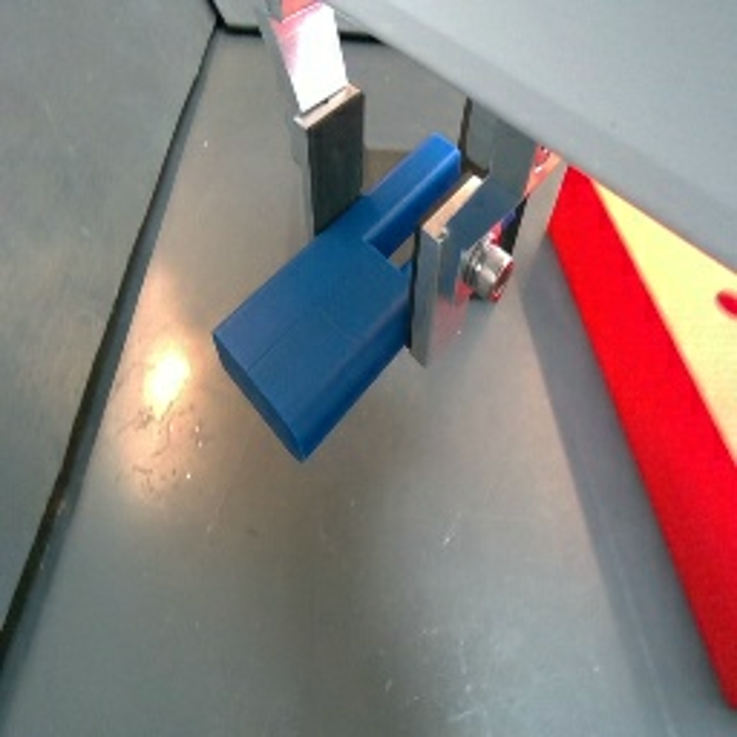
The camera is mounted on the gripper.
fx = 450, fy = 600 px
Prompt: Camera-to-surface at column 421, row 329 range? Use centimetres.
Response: 13.7 centimetres

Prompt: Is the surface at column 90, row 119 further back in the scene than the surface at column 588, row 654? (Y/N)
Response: Y

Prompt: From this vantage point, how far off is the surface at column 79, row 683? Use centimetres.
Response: 16.5 centimetres

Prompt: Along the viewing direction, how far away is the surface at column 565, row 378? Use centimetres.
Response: 25.1 centimetres

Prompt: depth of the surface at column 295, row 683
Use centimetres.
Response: 16.9 centimetres

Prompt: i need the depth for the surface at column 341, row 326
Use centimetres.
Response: 13.9 centimetres

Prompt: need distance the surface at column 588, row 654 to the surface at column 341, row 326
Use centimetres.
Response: 14.3 centimetres

